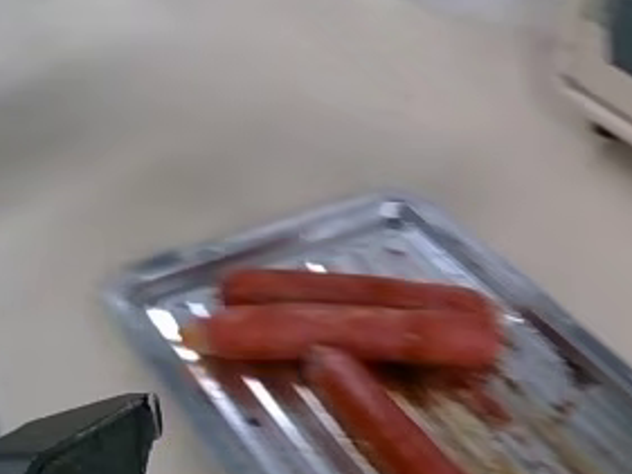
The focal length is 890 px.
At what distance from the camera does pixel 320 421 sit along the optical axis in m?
0.293

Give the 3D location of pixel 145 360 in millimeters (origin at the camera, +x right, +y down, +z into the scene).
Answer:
(-58, 43, 310)

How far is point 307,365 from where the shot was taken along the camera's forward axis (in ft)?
1.008

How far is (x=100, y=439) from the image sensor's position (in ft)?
0.292

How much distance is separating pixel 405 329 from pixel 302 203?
0.120 meters

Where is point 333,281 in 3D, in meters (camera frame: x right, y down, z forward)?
(0.007, 0.017, 0.327)

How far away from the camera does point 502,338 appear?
1.077ft

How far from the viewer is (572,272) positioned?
1.214 ft

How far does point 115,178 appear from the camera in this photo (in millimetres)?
431

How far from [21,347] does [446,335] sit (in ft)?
0.509

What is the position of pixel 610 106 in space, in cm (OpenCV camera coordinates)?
(13.9, -6.2, 41.3)

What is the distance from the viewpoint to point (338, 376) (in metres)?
0.294

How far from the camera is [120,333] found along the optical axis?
1.106 ft

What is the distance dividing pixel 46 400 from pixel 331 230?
134 mm

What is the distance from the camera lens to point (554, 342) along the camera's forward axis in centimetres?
32.6

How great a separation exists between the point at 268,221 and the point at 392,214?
0.177ft
